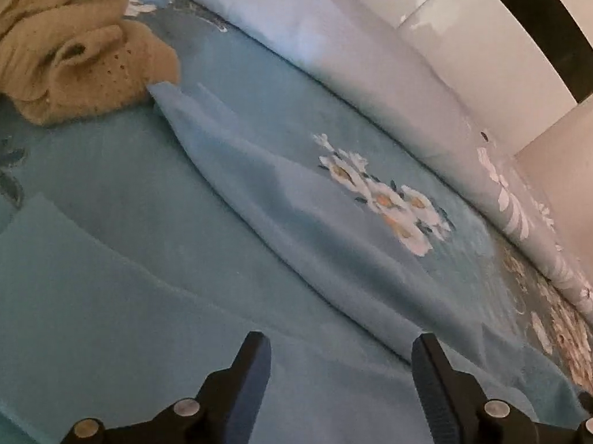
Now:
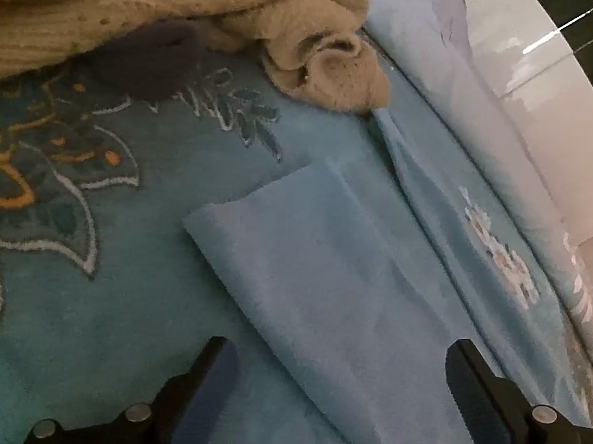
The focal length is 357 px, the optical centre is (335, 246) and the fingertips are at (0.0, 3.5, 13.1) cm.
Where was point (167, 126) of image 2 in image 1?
out of view
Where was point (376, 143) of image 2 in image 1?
[164, 128]
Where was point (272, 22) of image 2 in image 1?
out of view
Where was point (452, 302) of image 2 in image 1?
[277, 285]
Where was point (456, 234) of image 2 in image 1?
[277, 203]
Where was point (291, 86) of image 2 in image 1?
[41, 114]
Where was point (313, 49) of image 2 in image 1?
[51, 67]
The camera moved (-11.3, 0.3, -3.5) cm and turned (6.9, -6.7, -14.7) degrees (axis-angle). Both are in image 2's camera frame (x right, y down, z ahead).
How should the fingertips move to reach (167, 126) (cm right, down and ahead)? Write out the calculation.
Match in image 1: out of view, so can't triangulate
Estimated depth ≈ 14.1 cm
Right of the camera ≈ -7.6 cm
Down from the camera ≈ -5.4 cm
From the fingertips = (right, down, depth) - fingertips = (-7.6, -5.4, 14.1) - (0.0, 3.5, 13.1) = (-7.6, -8.9, 1.0) cm
Between the fingers? no
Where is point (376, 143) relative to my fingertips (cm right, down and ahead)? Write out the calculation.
Match in image 1: (164, 128)
Lens distortion: too large to triangulate
Estimated depth ≈ 30.0 cm
Right of the camera ≈ 3.5 cm
Down from the camera ≈ -8.9 cm
From the fingertips = (right, down, depth) - fingertips = (3.5, -8.9, 30.0) - (0.0, 3.5, 13.1) = (3.5, -12.4, 16.9) cm
Between the fingers? no
